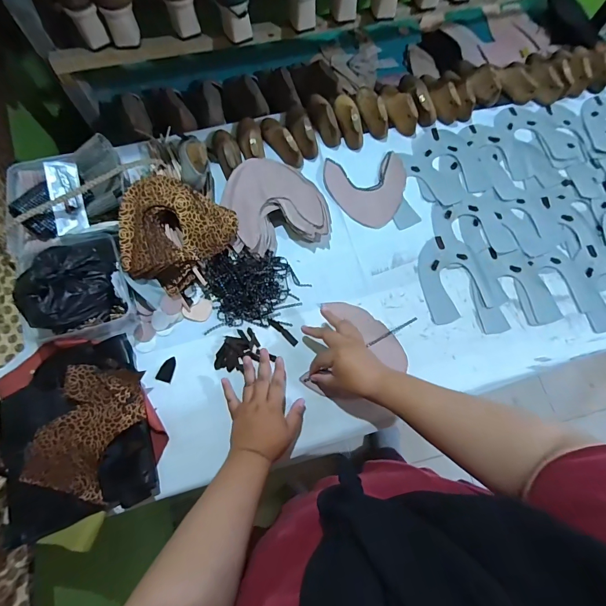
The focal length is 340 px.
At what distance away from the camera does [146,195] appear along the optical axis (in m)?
0.590

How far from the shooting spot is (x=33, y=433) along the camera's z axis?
54.1cm

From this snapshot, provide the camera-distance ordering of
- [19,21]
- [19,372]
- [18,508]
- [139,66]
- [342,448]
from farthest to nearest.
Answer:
[342,448]
[139,66]
[19,21]
[19,372]
[18,508]

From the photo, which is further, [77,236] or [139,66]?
[139,66]

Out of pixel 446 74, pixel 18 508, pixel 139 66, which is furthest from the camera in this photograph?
pixel 139 66

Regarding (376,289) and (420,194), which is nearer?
(376,289)

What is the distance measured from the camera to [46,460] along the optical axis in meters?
0.508

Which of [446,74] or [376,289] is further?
[446,74]

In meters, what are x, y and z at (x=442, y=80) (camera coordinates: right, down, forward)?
(0.323, -0.516, 0.789)

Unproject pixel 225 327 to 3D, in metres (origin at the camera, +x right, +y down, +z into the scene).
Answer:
(-0.139, 0.044, 0.610)

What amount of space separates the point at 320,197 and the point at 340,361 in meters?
0.318

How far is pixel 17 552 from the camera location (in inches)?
21.43

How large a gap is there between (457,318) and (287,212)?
0.372m

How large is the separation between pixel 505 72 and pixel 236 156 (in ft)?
2.077

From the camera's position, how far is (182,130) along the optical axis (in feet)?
2.659

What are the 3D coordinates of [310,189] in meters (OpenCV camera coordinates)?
(0.014, -0.214, 0.645)

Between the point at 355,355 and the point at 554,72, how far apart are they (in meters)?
0.805

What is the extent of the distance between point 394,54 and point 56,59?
2.929 ft

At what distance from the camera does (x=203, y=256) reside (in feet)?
1.948

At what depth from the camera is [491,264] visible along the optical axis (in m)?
0.661

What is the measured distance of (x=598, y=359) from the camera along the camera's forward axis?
1.374 meters

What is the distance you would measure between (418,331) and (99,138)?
26.35 inches

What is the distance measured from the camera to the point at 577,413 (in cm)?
131.4
